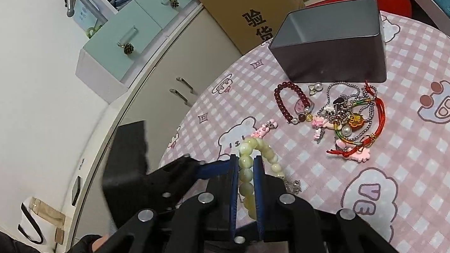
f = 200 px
Q: Please state which is smaller in reality, the jewelry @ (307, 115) or the box @ (331, 42).
A: the jewelry
Q: Measured from the box @ (331, 42), is the jewelry up or down in the camera frame?
A: down
Q: To get the jewelry to the horizontal middle of the wrist-camera image, which way does it need to be moved sideways?
A: left
